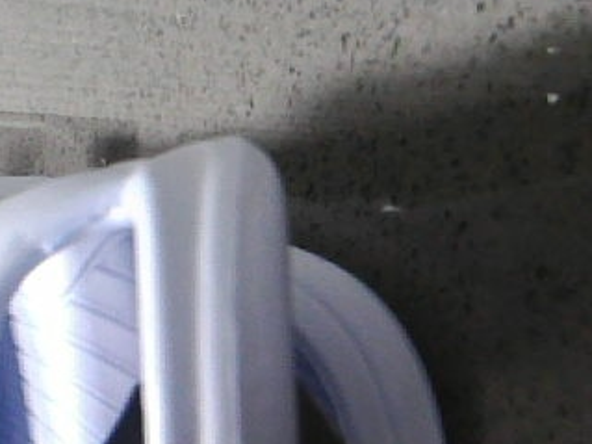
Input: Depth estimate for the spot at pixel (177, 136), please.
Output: roughly 11.2 in
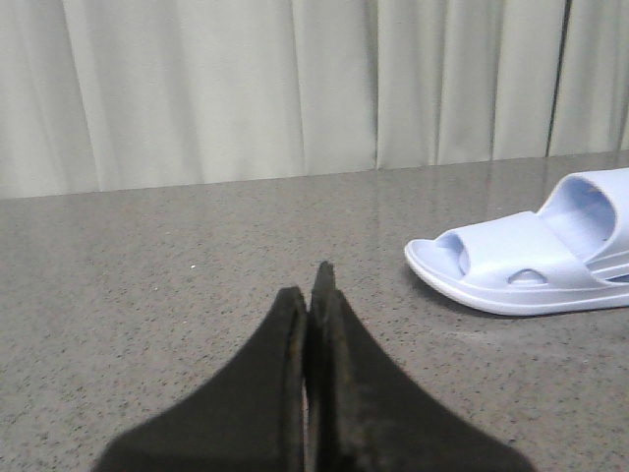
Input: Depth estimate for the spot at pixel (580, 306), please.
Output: roughly 15.6 in
